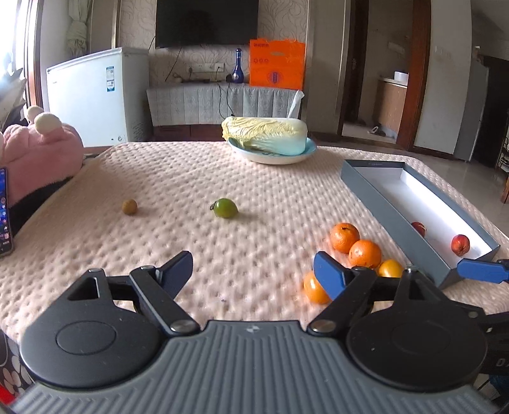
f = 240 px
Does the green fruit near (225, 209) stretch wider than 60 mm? No
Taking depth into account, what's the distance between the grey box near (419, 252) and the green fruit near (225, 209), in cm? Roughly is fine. 26
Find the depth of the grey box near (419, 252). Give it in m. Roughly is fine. 0.24
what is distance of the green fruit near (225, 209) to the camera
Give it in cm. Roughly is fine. 32
